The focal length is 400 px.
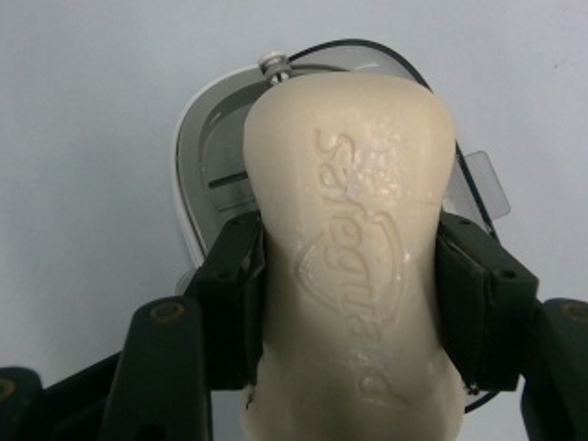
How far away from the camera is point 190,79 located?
0.573ft

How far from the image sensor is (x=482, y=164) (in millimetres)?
181

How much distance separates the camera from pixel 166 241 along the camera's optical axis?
0.546 ft

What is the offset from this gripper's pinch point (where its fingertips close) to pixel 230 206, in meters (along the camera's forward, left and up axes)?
(0.008, 0.033, 0.011)

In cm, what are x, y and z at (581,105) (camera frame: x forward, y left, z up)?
(18.9, -14.2, 5.7)

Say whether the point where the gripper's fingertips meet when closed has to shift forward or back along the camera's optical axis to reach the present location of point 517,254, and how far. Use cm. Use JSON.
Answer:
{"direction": "forward", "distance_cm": 6.6}

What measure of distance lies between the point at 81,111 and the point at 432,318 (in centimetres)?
16.1

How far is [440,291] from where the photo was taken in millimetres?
80

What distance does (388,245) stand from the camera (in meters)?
0.072

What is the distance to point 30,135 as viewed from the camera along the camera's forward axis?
6.57 inches

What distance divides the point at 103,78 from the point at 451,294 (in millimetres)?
164

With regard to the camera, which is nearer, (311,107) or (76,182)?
(311,107)

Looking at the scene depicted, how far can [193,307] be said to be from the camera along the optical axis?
0.068 metres

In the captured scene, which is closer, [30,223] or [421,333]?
[421,333]

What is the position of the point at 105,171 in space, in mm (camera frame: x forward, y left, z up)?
(168, 77, 20)

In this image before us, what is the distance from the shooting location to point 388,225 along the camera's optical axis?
72mm

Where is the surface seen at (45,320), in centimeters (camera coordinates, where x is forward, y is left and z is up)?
(16.0, 9.7, -3.9)

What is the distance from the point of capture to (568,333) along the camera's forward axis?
0.058m

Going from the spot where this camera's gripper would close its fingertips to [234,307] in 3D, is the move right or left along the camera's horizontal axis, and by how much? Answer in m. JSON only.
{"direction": "left", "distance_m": 0.025}

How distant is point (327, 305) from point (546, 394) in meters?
0.037

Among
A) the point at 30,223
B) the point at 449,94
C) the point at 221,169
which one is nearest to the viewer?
the point at 221,169

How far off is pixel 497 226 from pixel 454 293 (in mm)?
121

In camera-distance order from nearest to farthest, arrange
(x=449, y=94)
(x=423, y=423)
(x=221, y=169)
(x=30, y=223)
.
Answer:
(x=423, y=423) → (x=221, y=169) → (x=30, y=223) → (x=449, y=94)

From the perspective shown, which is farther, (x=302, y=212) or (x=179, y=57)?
(x=179, y=57)

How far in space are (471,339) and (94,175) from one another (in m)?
0.154

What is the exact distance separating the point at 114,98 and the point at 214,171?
80mm

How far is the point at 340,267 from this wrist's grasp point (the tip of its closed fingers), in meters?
0.040
